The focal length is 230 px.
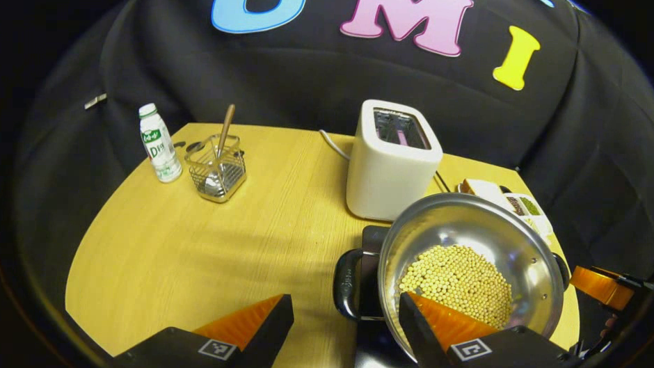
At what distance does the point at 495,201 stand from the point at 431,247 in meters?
0.229

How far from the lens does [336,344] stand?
0.214 metres

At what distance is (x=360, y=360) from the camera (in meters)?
0.163

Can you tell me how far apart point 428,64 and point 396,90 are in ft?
0.458

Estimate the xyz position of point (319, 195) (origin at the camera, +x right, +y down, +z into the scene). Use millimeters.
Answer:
(-14, 24, 432)

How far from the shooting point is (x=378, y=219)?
1.241 feet

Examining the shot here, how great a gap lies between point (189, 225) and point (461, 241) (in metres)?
0.452

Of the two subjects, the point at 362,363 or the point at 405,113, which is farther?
the point at 405,113

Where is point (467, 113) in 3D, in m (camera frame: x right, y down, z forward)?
(0.457, -0.277, 0.596)

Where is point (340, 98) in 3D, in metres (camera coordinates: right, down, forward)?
(0.036, -0.293, 0.625)

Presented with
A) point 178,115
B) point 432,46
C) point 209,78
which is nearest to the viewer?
point 432,46

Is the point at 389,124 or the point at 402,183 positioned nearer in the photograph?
the point at 402,183

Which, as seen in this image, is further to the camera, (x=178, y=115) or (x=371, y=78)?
(x=178, y=115)

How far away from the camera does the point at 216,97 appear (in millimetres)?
621

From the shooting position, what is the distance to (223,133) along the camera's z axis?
1.286ft

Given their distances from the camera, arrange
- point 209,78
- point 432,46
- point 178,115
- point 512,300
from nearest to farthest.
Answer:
1. point 512,300
2. point 432,46
3. point 209,78
4. point 178,115

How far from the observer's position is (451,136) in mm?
666

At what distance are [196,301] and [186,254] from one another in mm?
91

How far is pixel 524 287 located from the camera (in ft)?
0.651

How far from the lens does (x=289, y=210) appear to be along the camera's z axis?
39.5 cm

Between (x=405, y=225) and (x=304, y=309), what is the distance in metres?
0.185

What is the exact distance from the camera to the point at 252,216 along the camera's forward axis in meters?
0.378

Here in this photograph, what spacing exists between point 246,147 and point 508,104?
863 millimetres
